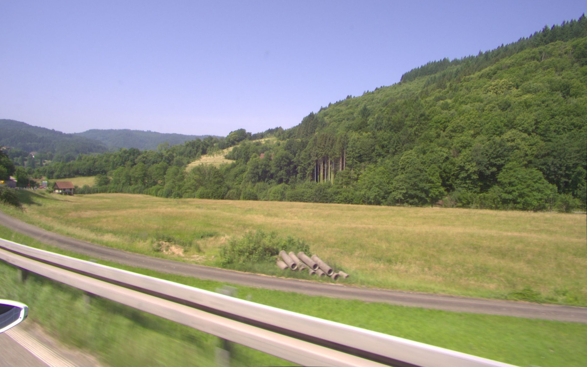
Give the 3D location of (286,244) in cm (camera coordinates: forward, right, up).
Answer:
(3048, -81, -537)

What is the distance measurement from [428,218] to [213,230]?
50857mm

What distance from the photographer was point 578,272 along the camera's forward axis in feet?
109

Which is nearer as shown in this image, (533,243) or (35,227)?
(35,227)

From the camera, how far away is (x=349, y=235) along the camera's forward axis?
49.7m

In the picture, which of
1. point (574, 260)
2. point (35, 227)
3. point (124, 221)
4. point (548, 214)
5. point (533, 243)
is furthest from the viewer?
point (548, 214)

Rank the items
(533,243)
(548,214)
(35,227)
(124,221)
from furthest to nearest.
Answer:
(548,214) → (124,221) → (533,243) → (35,227)

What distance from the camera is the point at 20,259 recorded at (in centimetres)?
405

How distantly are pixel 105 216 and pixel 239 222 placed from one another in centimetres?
3518

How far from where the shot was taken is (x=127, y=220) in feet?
217

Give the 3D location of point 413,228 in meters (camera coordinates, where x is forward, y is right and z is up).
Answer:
(54.99, 21.88, -6.97)

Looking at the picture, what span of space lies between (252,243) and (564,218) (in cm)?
8280

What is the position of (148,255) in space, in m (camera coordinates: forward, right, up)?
(28.02, -13.57, -5.96)

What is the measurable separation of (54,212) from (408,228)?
86444 millimetres

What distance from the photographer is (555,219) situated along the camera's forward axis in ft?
236

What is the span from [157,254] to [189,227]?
30378 mm

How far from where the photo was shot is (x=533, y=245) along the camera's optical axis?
41.2 meters

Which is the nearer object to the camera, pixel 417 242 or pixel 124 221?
pixel 417 242

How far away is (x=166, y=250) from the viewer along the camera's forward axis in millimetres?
30460

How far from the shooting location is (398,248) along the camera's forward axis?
1700 inches

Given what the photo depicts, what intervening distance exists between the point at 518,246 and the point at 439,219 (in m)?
31.2

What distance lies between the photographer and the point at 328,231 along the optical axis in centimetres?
5271

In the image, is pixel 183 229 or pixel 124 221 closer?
pixel 183 229
